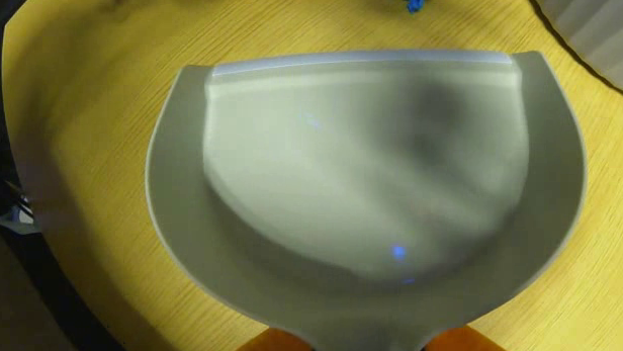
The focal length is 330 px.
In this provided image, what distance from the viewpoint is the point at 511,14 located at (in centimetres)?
17.9

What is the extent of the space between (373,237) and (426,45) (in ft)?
0.47

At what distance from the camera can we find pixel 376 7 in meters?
0.20

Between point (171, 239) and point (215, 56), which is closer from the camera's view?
point (171, 239)

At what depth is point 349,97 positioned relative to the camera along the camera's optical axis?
17.6 cm

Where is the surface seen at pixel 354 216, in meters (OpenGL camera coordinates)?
(0.022, -0.025, -0.169)

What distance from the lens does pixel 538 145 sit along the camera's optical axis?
14.4 cm

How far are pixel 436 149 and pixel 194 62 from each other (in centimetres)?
18.9

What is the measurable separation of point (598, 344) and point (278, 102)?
0.29 metres

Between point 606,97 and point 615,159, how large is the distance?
5.4 cm

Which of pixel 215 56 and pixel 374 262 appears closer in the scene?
pixel 374 262

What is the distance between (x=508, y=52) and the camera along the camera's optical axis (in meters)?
0.18

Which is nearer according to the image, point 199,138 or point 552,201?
point 552,201

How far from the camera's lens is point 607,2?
0.10 meters

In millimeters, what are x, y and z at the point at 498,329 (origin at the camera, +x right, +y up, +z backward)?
(107, -108, -151)

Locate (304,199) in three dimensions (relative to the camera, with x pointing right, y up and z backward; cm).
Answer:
(-0.4, -1.5, -17.5)

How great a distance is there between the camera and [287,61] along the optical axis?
18.0 cm

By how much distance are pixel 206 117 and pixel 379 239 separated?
5.17 inches

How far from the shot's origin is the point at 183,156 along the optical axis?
0.574ft

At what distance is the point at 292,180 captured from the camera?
17.8cm
